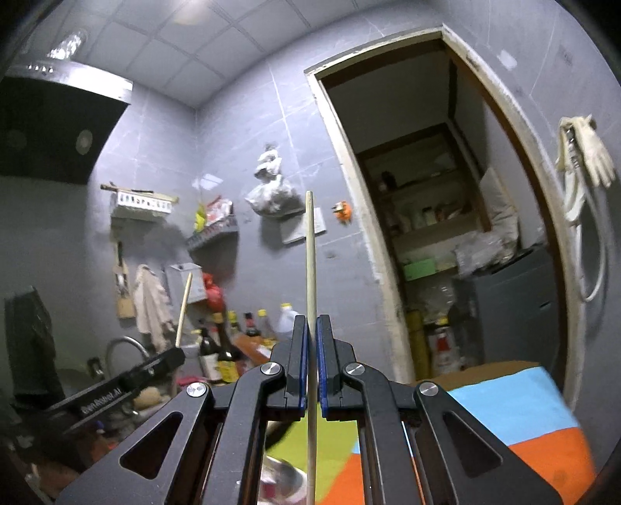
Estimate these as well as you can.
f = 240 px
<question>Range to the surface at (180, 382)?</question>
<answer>Around 732 millimetres</answer>
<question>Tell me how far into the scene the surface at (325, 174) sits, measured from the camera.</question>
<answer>Around 823 millimetres</answer>
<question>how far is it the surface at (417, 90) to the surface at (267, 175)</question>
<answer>Around 1365 millimetres</answer>
